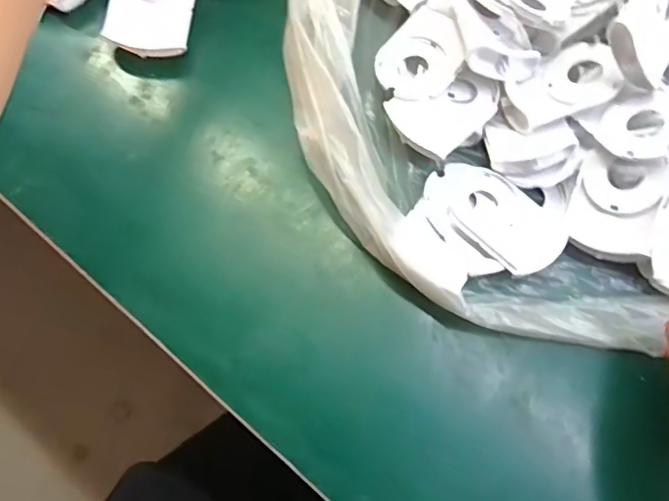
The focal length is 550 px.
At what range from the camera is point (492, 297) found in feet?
1.203

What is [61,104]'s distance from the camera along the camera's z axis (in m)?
0.413

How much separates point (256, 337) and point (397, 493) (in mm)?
129

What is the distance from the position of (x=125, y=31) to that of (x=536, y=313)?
14.11 inches

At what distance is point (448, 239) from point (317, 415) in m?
0.144

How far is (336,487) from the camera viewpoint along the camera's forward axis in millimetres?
325

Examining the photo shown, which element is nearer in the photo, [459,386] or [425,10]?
[459,386]

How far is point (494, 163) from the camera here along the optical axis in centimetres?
37.9

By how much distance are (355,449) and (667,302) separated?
0.783ft

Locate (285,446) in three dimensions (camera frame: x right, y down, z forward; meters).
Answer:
(-0.029, 0.118, 0.333)

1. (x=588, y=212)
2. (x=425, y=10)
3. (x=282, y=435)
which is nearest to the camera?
(x=282, y=435)

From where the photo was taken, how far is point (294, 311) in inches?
14.35

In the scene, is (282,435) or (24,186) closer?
(282,435)

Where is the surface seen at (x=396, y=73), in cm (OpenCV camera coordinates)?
(4.6, -13.2, 40.6)

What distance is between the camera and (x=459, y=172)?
1.277 feet

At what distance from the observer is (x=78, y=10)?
0.443m

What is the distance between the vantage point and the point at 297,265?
378 millimetres

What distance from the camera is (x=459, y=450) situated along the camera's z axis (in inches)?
13.30

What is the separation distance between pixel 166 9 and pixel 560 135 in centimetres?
30.9

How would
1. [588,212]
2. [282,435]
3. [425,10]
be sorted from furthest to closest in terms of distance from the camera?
1. [425,10]
2. [588,212]
3. [282,435]

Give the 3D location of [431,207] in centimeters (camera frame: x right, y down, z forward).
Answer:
(6.8, -3.0, 37.9)

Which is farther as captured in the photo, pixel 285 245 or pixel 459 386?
pixel 285 245

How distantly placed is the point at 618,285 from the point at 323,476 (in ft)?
0.783
